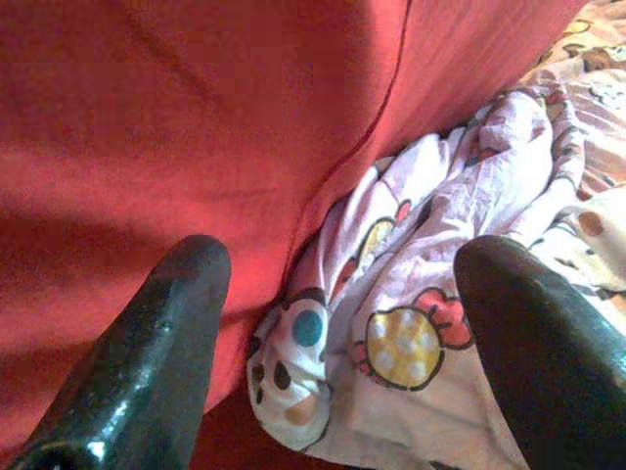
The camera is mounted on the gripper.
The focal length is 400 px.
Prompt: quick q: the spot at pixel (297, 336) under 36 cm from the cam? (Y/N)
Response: Y

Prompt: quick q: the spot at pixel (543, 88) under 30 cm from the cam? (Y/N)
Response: N

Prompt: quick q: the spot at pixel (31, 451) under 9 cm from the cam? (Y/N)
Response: Y

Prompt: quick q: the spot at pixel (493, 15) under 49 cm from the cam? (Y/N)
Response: Y

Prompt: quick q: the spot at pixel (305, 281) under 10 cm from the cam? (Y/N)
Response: N

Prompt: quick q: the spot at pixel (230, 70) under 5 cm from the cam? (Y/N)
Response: N

